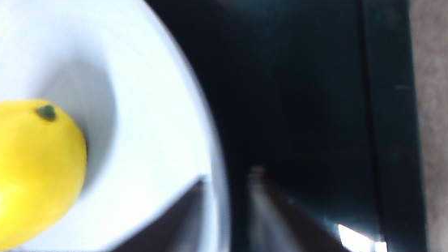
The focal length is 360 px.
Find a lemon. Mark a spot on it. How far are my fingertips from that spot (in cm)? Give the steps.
Where the fingertips would meet: pixel (232, 200), depth ≈ 12.3 cm
Lemon: pixel (12, 171), depth ≈ 13.1 cm
Ahead = object depth − fingertip depth = 13.1 − 12.3 = 0.8 cm
Right of the fingertips ≈ -7.8 cm
Down from the fingertips ≈ -0.9 cm
Distance = √(ahead² + right² + down²) = √(0.8² + (-7.8)² + (-0.9)²) = 7.9 cm
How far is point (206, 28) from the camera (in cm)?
13.8
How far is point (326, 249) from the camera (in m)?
0.081
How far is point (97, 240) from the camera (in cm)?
17.8
